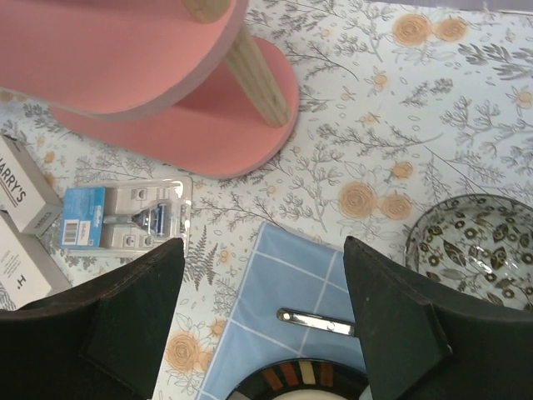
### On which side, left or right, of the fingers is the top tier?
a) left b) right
a

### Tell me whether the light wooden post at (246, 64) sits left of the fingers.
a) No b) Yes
b

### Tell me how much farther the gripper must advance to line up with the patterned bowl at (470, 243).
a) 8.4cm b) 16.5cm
a

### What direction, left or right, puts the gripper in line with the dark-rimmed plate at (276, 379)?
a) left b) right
b

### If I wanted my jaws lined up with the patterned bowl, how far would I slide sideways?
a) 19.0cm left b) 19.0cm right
b

